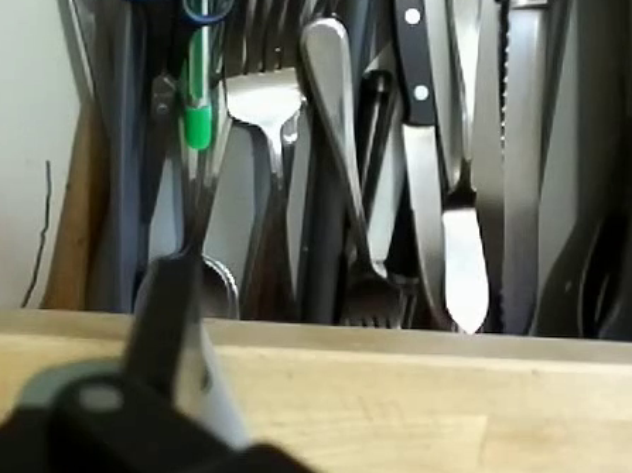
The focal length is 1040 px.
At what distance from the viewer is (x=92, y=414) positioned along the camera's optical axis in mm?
112

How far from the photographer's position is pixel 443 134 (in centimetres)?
53.6

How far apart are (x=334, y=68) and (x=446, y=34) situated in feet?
0.195

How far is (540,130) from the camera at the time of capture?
0.568m

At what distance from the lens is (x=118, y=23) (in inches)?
18.27

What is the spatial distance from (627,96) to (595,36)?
1.44 inches

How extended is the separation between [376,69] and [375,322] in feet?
0.445

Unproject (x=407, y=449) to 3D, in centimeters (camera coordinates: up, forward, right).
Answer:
(-8.1, 39.9, 3.5)

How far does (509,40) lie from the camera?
0.537 m

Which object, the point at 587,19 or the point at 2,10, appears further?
the point at 587,19

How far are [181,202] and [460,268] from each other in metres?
0.151

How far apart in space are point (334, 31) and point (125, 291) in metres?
0.166

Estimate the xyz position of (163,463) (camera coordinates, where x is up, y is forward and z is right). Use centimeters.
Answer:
(-2.2, 10.1, -1.5)

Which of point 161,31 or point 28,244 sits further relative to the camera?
point 28,244

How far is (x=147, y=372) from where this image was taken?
0.125 metres

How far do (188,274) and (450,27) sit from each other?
1.316 feet

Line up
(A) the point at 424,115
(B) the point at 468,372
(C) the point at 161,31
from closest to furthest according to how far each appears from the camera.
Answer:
(B) the point at 468,372 < (C) the point at 161,31 < (A) the point at 424,115

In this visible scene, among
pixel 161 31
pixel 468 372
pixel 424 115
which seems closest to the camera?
pixel 468 372

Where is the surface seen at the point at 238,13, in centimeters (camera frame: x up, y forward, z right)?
(10.6, 48.7, -3.7)

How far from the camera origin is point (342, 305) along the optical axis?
0.564m

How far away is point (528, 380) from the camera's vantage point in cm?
40.0

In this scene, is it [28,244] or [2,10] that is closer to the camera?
[2,10]

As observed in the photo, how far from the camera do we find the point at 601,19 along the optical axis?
556 millimetres
